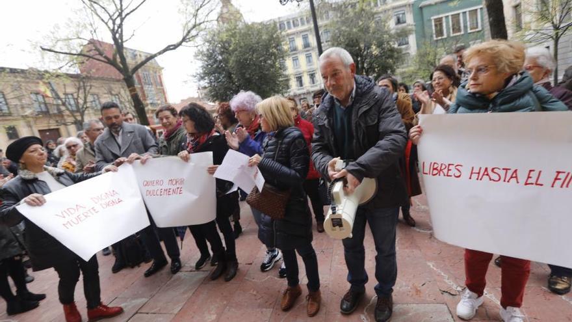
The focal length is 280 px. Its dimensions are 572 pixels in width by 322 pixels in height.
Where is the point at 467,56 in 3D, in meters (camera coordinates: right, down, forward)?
(1.10, -0.63, 1.71)

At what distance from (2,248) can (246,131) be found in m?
3.05

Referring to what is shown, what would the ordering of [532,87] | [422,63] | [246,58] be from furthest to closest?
[422,63] → [246,58] → [532,87]

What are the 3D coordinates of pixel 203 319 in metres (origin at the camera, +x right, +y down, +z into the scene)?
(-0.76, 1.46, 2.62)

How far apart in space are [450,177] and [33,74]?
1964 centimetres

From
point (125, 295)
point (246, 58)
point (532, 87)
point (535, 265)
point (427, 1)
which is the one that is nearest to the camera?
point (532, 87)

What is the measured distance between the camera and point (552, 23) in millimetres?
6805

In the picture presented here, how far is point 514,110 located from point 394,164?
739 mm

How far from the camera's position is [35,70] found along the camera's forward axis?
1362 cm

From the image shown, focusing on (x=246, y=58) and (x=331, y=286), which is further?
(x=246, y=58)

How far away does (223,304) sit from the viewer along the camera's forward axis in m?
2.76

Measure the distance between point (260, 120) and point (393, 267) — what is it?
5.13 feet

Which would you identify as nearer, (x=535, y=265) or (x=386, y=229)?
(x=386, y=229)

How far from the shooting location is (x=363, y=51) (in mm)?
21703

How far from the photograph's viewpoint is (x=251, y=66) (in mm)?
16109

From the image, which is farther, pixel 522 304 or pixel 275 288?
pixel 275 288

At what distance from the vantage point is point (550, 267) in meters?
2.34

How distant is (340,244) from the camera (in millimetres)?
3467

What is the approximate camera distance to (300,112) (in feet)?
19.9

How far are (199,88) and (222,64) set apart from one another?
197 centimetres

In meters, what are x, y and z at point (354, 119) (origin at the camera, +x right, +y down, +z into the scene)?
(0.47, -0.29, 1.95)

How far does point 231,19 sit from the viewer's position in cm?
1514

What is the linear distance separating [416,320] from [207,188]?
86.7 inches
